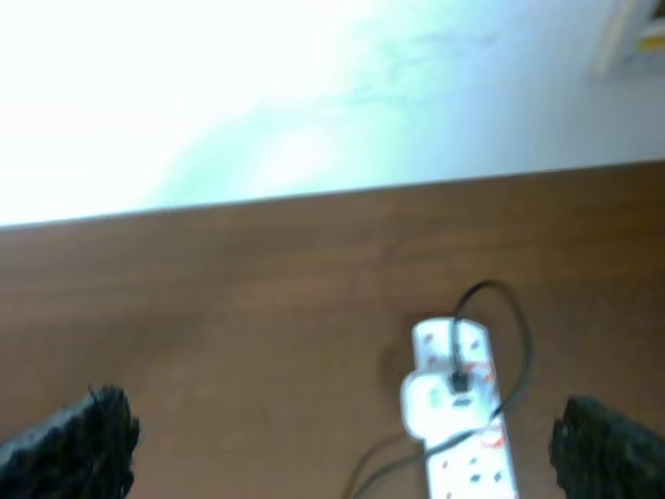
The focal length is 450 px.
forward distance from fingertips along the tool axis to the white socket strip at column 468, row 470 ... 179 millimeters.
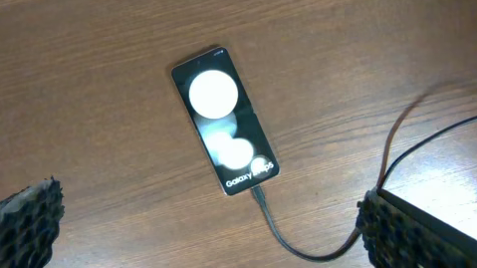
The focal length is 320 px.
forward distance from fingertips along the tool axis to the phone at column 207, row 80 ... 273 millimeters.
